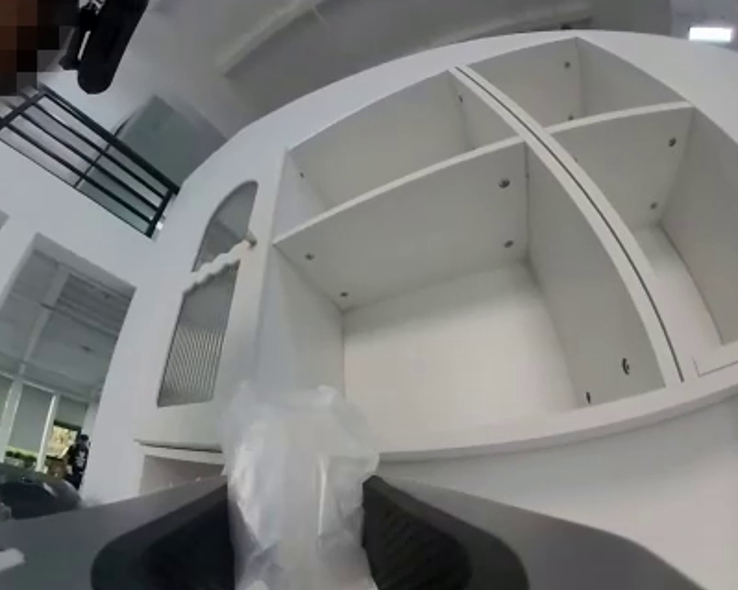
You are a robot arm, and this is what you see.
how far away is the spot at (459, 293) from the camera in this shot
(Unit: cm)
53.0 cm
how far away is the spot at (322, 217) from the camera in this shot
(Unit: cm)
41.3 cm
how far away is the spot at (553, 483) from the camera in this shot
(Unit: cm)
31.3 cm
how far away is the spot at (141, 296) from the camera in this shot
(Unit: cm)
138.6 cm
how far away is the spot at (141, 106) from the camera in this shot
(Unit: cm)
226.3 cm
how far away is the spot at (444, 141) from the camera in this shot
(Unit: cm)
63.2 cm
